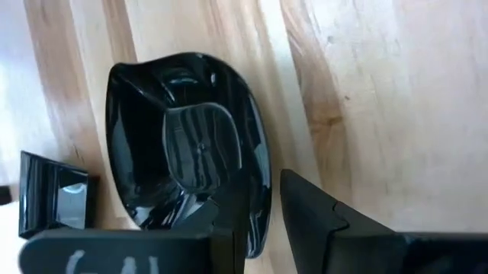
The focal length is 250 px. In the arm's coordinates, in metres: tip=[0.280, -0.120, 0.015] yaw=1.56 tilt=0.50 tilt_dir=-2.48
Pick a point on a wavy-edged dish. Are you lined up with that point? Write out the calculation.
Wavy-edged dish: pixel (191, 152)
Where the gripper would land: (268, 182)
Error right in the picture ≈ -0.044 m
Error up in the picture ≈ 0.014 m
Picture right, in the arm's axes = (cos(yaw), sin(yaw)) = (cos(1.56), sin(1.56)) = (0.011, 1.000)
Picture up, in the arm's axes = (-sin(yaw), cos(yaw)) = (-1.000, 0.011)
Move = error right * picture right + error up * picture up = -0.044 * (0.011, 1.000) + 0.014 * (-1.000, 0.011) = (-0.014, -0.044) m
Goal = tip + move = (0.280, -0.120) + (-0.014, -0.044) = (0.266, -0.164) m
Distance to move = sqrt((-0.014)^2 + (-0.044)^2) = 0.046 m
Lined up (within 0.02 m)? 0.046 >= 0.02, so no
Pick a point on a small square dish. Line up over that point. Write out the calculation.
Small square dish: pixel (52, 199)
Where the gripper would land: (268, 182)
Error right in the picture ≈ -0.148 m
Error up in the picture ≈ -0.019 m
Picture right, in the arm's axes = (cos(yaw), sin(yaw)) = (cos(1.56), sin(1.56)) = (0.011, 1.000)
Picture up, in the arm's axes = (-sin(yaw), cos(yaw)) = (-1.000, 0.011)
Move = error right * picture right + error up * picture up = -0.148 * (0.011, 1.000) + (-0.019) * (-1.000, 0.011) = (0.017, -0.148) m
Goal = tip + move = (0.280, -0.120) + (0.017, -0.148) = (0.297, -0.268) m
Distance to move = sqrt(0.017^2 + (-0.148)^2) = 0.149 m
Lined up to begin with (within 0.02 m)? 0.149 >= 0.02, so no
